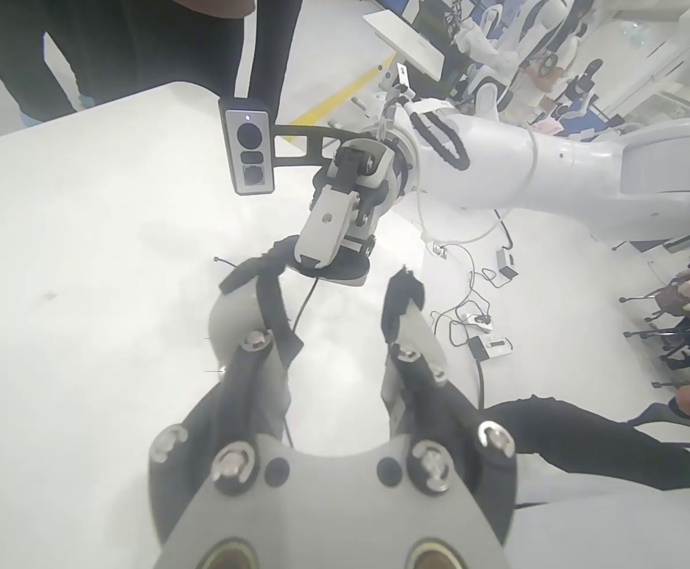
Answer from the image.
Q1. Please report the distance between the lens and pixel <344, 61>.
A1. about 2881 mm

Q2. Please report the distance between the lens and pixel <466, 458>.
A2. about 68 mm

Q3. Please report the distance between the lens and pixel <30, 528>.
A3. about 179 mm

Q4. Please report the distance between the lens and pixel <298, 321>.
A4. about 356 mm

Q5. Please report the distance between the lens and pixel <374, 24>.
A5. about 1620 mm

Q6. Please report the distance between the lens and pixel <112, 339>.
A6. about 255 mm

